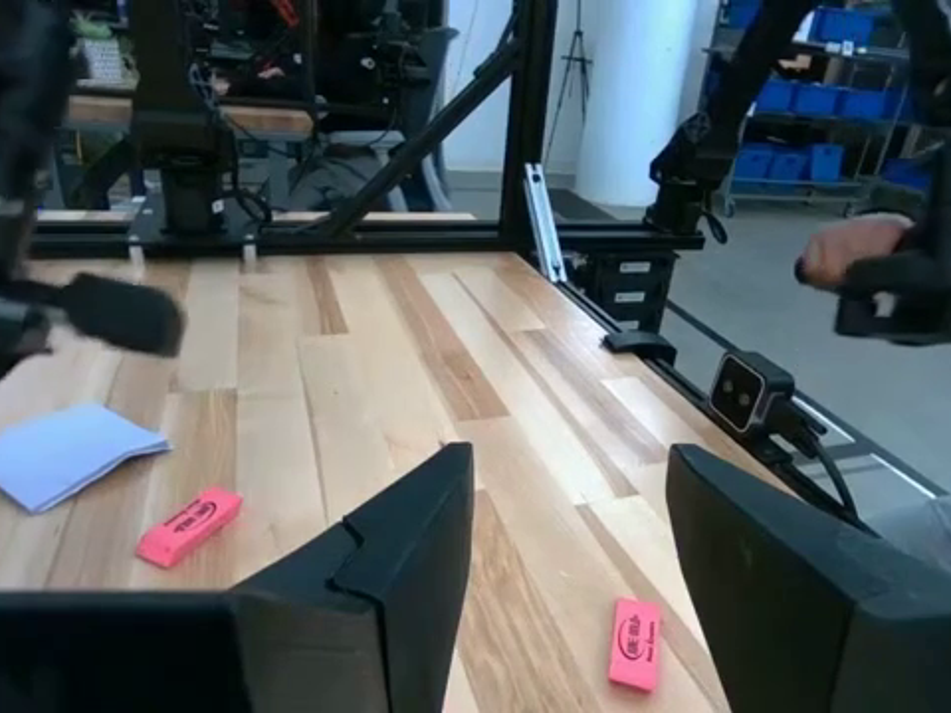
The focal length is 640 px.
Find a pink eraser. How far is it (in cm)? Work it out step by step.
Location: (211, 511)
Endpoints: (146, 560), (231, 492)
Apparent size = √((231 − 146)² + (560 − 492)²) = 109 px
Real size ≈ 4.9 cm
Depth = focal length × real size / apparent size = 640 × 4.9 / 109 = 28.8 cm
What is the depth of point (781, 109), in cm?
401.0
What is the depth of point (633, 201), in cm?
397.4
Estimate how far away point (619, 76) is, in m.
3.771
